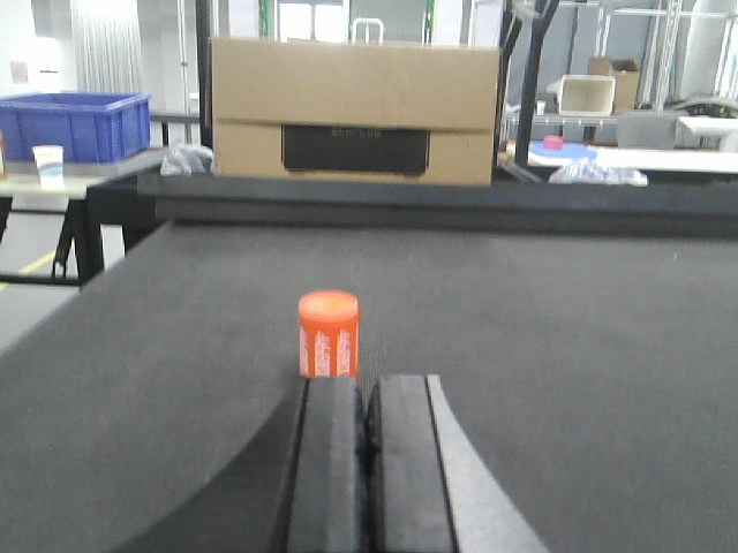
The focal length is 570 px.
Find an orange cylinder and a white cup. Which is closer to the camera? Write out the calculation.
Orange cylinder: at (329, 332), depth ≈ 41.9 cm
White cup: at (46, 161), depth ≈ 127.7 cm
Compare the depths: 41.9 < 127.7
Answer: orange cylinder
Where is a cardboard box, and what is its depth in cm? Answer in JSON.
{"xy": [355, 112], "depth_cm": 89.1}
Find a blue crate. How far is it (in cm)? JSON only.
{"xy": [75, 126], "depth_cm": 134.2}
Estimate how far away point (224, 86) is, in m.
0.879
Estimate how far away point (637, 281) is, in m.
0.719
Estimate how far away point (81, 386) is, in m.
0.460
